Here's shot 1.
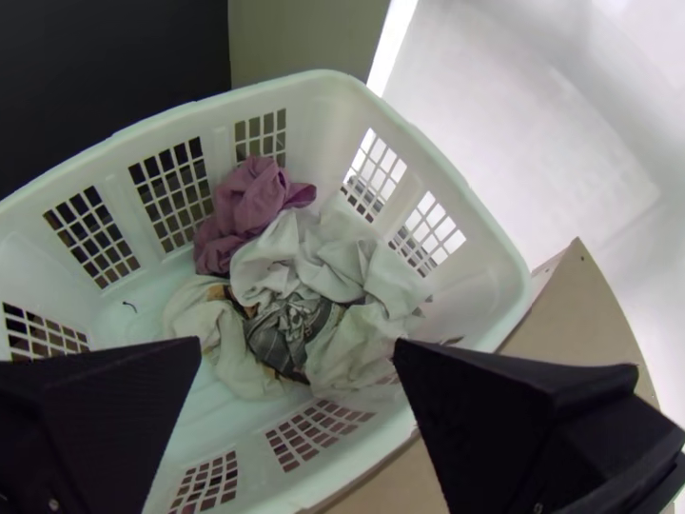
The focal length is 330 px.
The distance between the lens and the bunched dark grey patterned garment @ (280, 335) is 40.2 centimetres.
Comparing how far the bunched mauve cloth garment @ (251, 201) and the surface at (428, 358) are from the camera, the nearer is the surface at (428, 358).
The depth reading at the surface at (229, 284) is 44.7 centimetres.
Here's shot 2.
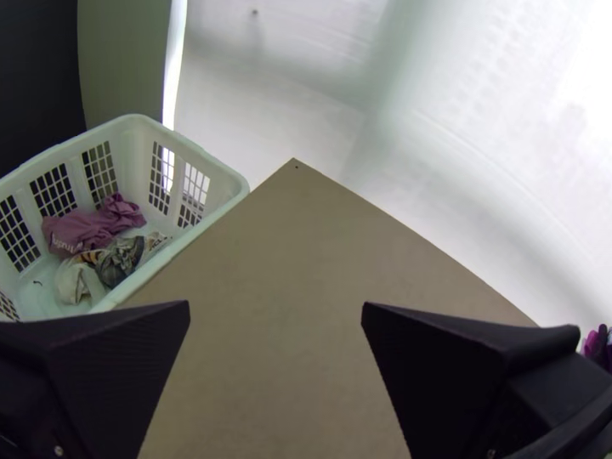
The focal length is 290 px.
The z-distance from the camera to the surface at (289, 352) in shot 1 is 40.6 centimetres.
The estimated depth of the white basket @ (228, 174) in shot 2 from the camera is 55.0 centimetres.
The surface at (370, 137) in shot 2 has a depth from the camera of 58.5 centimetres.
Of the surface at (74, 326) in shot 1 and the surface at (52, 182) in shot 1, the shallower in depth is the surface at (52, 182) in shot 1.
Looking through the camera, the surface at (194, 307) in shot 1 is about 41.9 centimetres away.
